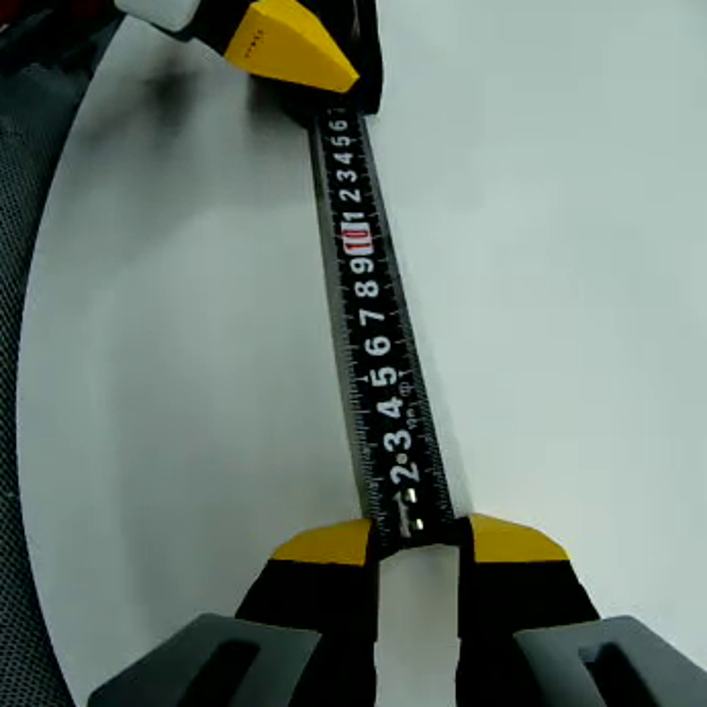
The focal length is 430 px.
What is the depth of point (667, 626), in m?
0.109
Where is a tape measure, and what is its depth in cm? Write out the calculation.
Location: (389, 417)
Endpoints: (335, 336), (407, 320)
Size in the image = sqrt((407 - 335)**2 + (336 - 320)**2) = 74 px
Real size ~ 2.2 cm
Depth = focal length * real size / size in the image = 430 * 2.2 / 74 = 12.8 cm
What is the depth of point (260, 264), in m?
0.159
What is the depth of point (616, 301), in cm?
15.4
